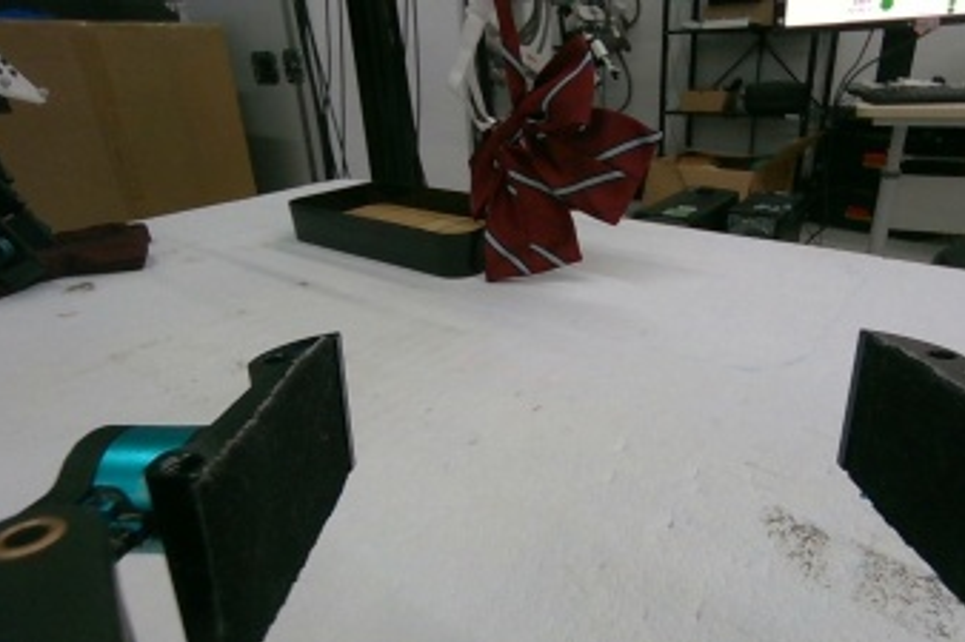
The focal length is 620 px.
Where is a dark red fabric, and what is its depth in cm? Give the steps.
Pixel: (563, 158)
Endpoints: (516, 276), (595, 71)
Size in the image = √((595 - 516)² + (276 - 71)²) = 220 px
True size ≈ 12.9 cm
Distance = focal length × true size / size in the image = 620 × 12.9 / 220 = 36.4 cm
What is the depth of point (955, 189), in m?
1.580
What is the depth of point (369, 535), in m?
0.196
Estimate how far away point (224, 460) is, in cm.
6.6
